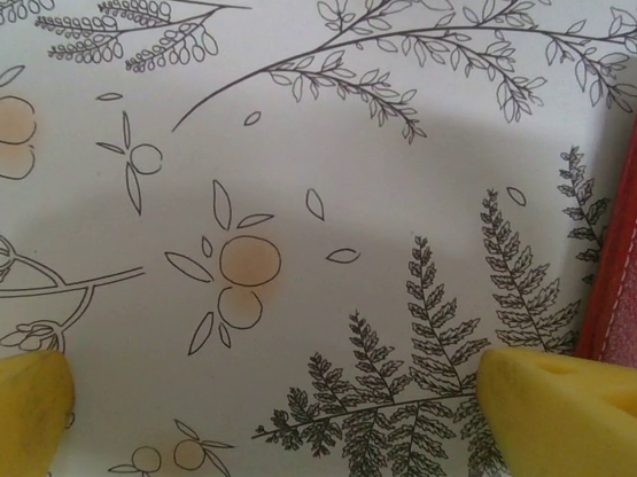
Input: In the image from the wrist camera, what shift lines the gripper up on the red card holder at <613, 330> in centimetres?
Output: The offset is 6.5 cm to the right and 1.0 cm up.
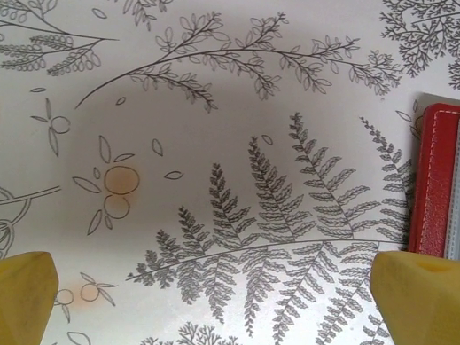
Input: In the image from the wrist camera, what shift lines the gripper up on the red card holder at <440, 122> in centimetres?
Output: The offset is 8.6 cm to the right and 1.8 cm up.
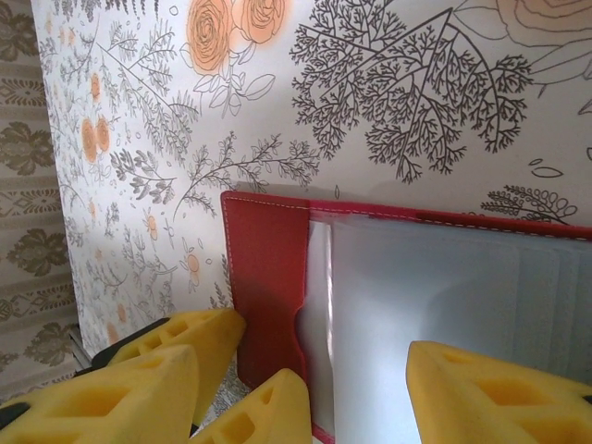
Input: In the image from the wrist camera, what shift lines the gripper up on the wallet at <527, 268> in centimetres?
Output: The offset is 5.4 cm to the right and 2.5 cm up.
